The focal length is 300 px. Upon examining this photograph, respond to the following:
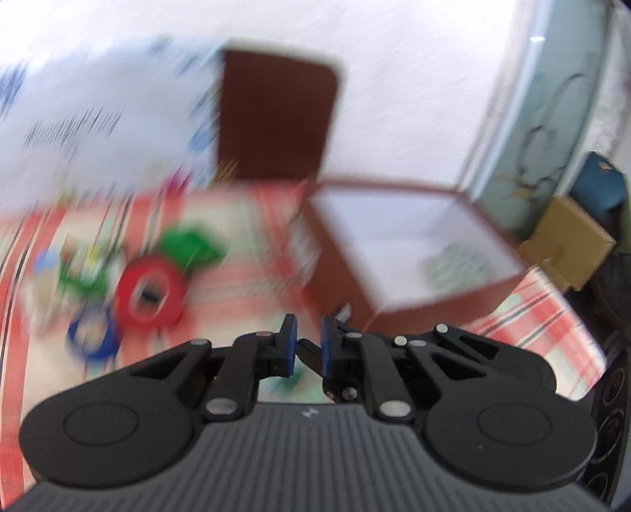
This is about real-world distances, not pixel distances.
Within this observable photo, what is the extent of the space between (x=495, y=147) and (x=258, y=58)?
0.64 metres

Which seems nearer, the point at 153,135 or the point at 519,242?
the point at 153,135

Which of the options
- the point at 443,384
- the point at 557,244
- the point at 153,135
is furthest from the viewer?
the point at 557,244

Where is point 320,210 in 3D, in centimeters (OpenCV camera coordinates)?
(1.2, -4.0, 26.8)

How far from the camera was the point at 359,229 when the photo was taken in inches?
15.22

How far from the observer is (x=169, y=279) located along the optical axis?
24.7cm

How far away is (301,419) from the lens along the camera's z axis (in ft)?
0.19

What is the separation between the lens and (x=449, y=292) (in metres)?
0.35

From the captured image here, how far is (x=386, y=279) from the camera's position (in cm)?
36.3

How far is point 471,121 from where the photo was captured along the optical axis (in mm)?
593

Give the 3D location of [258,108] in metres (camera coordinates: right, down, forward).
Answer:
(-0.071, -0.216, 0.394)

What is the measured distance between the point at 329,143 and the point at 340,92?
0.10m

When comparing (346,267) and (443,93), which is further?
(443,93)

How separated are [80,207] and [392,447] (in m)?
0.47

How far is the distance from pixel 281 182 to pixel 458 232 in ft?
0.99

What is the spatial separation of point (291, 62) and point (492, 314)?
467mm

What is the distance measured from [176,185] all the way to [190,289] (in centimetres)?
21.0

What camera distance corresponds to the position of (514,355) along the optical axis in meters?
0.12

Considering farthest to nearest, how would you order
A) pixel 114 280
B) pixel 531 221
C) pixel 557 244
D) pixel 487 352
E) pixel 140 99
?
pixel 531 221 > pixel 557 244 > pixel 140 99 > pixel 114 280 > pixel 487 352

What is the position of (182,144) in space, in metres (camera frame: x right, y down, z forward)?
(-0.181, -0.160, 0.381)

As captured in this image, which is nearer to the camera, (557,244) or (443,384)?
(443,384)

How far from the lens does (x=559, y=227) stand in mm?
904

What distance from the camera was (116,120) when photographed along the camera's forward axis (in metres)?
0.31
